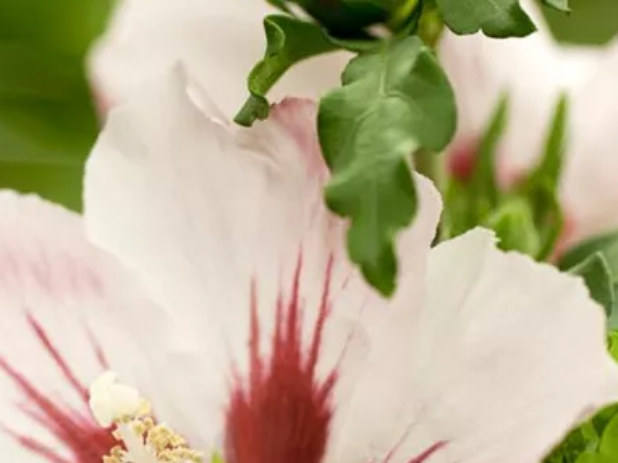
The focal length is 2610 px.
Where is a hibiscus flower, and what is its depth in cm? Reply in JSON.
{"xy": [164, 421], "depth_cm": 30.3}
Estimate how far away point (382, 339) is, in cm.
27.4
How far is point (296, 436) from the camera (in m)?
0.30
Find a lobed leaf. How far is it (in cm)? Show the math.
Pixel: (384, 148)
Edge pixels: (368, 280), (403, 38)
Span in the image = sqrt((403 - 368)^2 + (280 - 38)^2) = 245 px
Actual span: about 2.4 cm
Depth = focal length * actual span / span in the image = 2610 * 2.4 / 245 = 25.6 cm
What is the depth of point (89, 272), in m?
0.30
